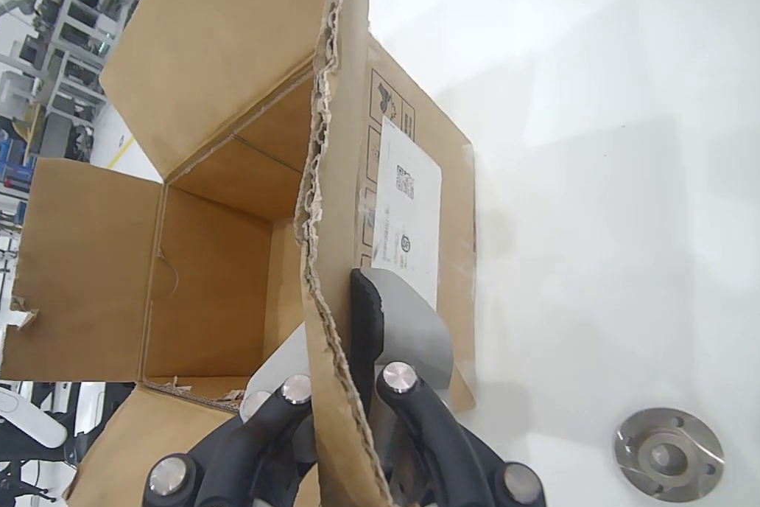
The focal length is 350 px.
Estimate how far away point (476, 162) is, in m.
0.318
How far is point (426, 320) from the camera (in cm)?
11.2
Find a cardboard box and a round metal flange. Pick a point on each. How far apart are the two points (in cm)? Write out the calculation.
Cardboard box: at (171, 287), depth ≈ 38.2 cm
Round metal flange: at (669, 455), depth ≈ 19.8 cm
Offset in the image plane ≈ 40.3 cm
Depth offset = 38.2 - 19.8 = 18.4 cm
Distance = √(offset in the image plane² + depth offset²) = √(40.3² + 18.4²) = 44.3 cm
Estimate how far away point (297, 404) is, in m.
0.087
